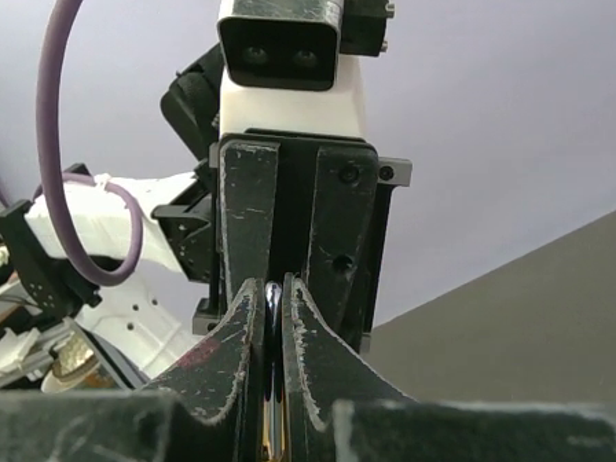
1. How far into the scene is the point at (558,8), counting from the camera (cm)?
About 72.3 cm.
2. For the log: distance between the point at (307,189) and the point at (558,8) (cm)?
The distance is about 68.3 cm.
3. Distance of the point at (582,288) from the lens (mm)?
Close to 693 mm.
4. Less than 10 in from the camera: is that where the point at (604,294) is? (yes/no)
no
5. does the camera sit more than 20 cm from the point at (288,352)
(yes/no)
no
